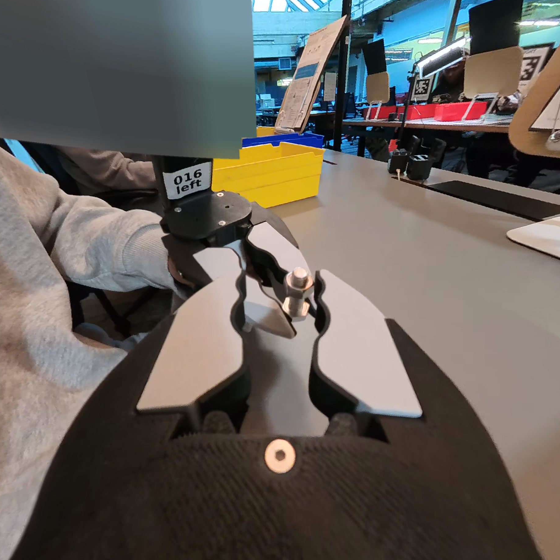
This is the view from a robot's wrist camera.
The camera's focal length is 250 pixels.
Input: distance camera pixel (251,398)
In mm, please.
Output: 203 millimetres
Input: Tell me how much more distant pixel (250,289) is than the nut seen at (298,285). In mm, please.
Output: 24 millimetres
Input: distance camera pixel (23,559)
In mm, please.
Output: 40 millimetres
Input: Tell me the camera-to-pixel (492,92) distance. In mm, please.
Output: 1569 millimetres
